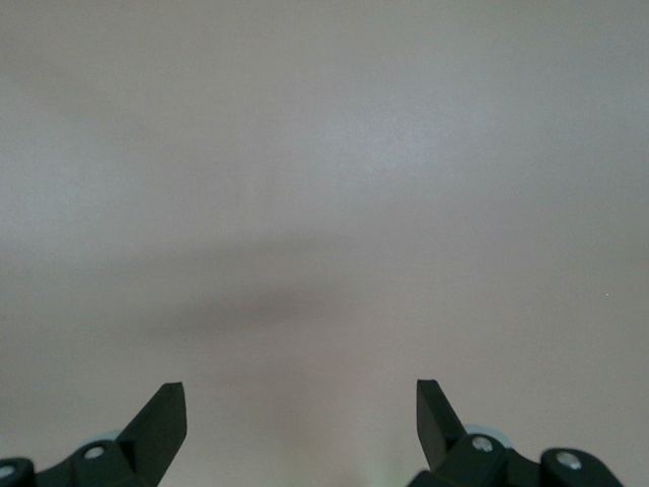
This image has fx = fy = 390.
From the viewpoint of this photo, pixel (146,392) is 679 mm away.
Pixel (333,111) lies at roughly 601 mm from the camera.
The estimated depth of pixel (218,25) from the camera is 584 mm.
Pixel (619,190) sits 613 mm from the camera.
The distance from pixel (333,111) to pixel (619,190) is 467 mm.
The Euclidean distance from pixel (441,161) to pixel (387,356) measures 332 mm.
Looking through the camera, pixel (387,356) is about 663 mm away.
